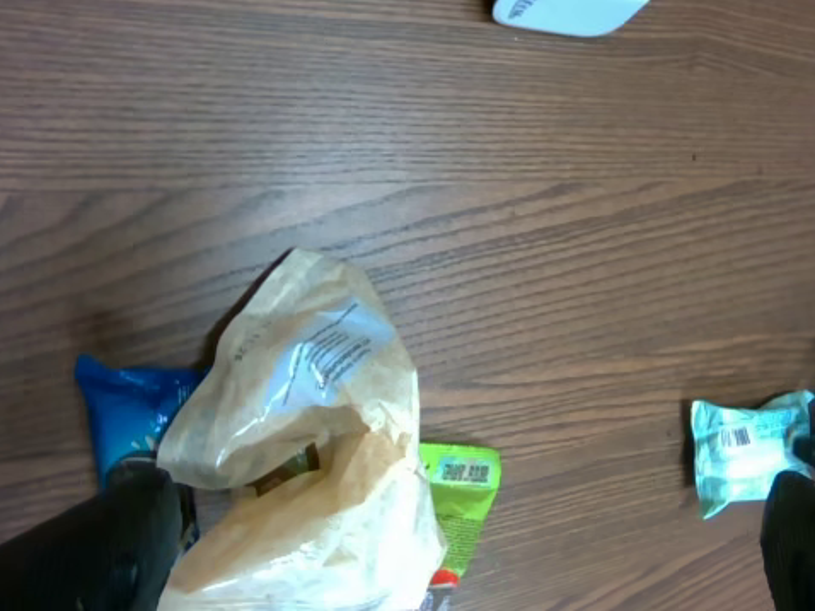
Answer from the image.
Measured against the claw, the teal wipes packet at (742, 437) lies right.
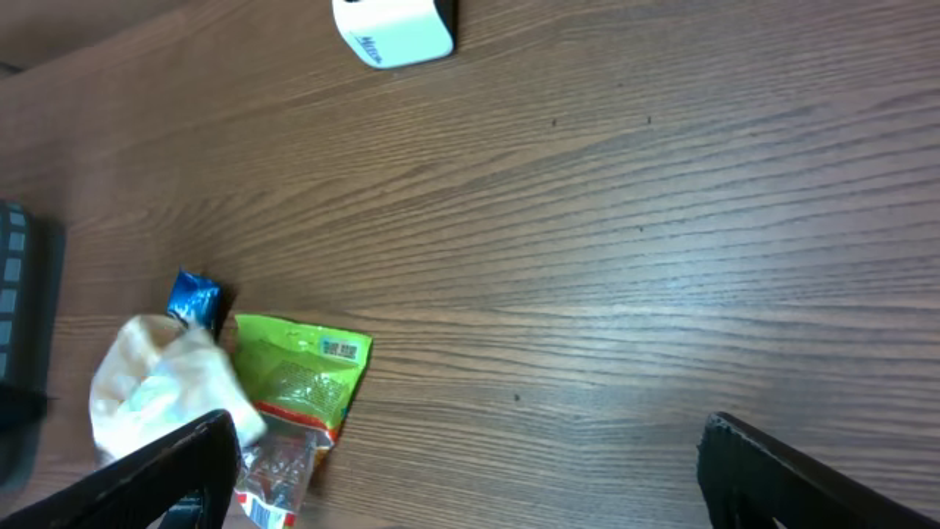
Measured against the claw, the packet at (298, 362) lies left.
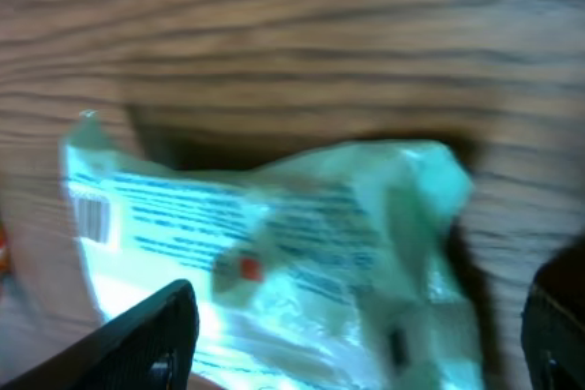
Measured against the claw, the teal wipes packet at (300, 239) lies left.
